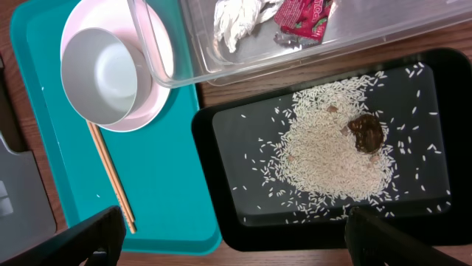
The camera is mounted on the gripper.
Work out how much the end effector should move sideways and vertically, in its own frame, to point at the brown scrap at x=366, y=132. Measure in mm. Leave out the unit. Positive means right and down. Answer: +135, +31
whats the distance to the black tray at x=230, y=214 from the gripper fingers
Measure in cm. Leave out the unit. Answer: 25
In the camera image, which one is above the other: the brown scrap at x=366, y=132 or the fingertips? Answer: the brown scrap at x=366, y=132
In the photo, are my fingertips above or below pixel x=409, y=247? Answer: above
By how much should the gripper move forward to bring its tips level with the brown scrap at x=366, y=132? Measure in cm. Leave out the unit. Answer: 15
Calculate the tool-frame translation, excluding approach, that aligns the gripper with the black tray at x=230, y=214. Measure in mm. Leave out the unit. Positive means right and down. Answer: -6, +170
